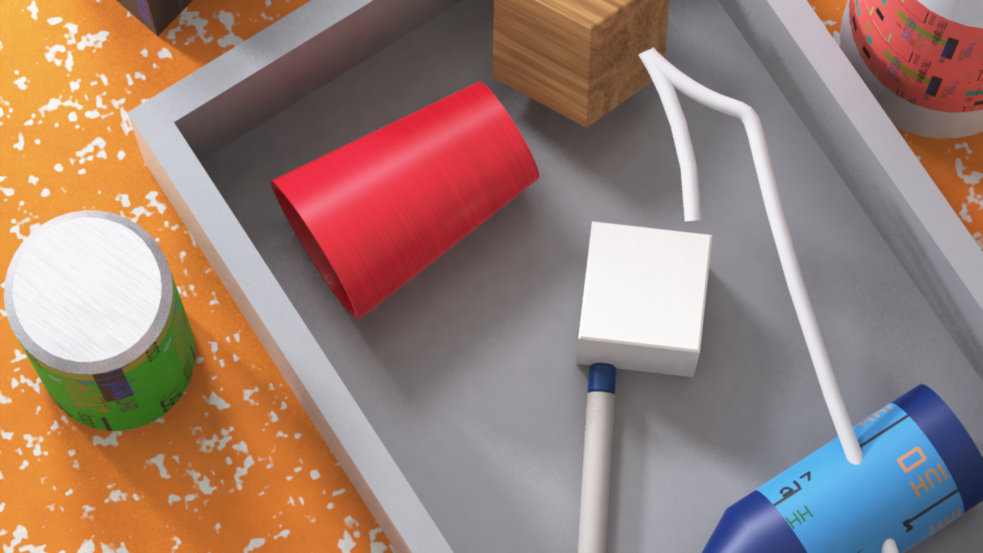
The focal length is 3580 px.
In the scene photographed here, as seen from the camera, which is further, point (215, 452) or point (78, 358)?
point (215, 452)

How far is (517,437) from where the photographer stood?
59.21 inches

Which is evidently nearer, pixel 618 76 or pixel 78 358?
pixel 78 358

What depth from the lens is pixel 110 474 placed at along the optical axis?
1.503 meters

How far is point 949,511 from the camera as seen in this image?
1.457m

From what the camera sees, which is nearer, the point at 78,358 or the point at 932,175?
the point at 78,358

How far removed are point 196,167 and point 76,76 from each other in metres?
0.113

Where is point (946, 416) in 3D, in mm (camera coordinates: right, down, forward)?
(185, 57, 1452)

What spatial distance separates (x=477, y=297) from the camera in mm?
1518

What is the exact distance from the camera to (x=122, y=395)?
143.8 cm

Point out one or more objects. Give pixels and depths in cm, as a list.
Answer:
- can [100, 319]: 139.3 cm
- cube [644, 299]: 146.7 cm

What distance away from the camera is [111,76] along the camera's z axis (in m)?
1.544

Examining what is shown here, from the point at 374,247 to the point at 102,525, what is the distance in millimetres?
167

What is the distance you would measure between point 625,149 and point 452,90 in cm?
7.9

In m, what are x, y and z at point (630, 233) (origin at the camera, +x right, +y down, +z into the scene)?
(0.057, -0.018, 1.474)

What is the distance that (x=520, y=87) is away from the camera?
150.7cm

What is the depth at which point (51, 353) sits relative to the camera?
1.390m

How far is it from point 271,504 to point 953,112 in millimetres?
329
